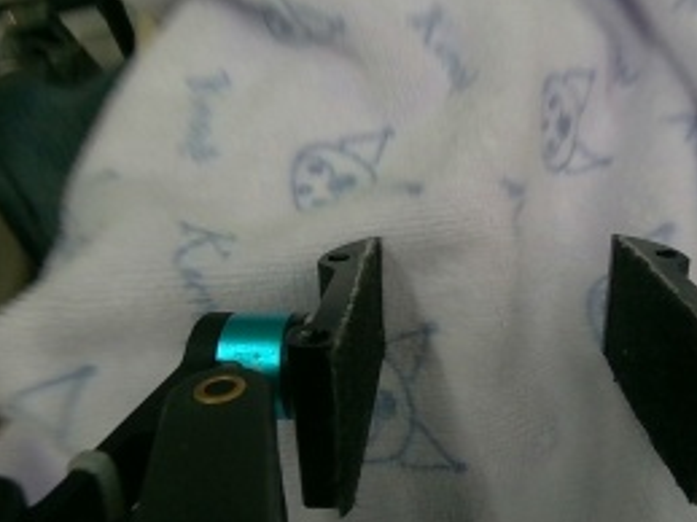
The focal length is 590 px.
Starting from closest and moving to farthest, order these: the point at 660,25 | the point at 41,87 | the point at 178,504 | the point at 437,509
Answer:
the point at 178,504 → the point at 437,509 → the point at 660,25 → the point at 41,87

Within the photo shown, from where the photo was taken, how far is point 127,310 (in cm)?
11.4

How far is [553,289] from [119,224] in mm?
96

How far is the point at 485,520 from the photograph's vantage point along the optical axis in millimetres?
109

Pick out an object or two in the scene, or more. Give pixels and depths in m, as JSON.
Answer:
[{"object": "cloth", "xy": [512, 143], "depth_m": 0.138}]

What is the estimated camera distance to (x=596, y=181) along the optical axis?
0.15m

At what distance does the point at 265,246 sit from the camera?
12.4 centimetres

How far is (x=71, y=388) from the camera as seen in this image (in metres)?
0.12

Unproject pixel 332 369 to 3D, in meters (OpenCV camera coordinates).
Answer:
(-0.002, 0.014, 0.076)

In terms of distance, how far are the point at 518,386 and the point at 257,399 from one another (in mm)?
70

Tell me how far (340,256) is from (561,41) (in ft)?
0.33

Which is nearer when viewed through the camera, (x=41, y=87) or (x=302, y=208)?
(x=302, y=208)

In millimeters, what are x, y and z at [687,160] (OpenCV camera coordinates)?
(87, -26, 140)

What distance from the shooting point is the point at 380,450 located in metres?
0.12

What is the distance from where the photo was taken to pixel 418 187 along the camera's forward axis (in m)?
0.13

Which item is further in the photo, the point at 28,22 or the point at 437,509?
the point at 28,22

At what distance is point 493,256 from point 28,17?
1244 mm

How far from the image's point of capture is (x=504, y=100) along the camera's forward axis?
0.14m
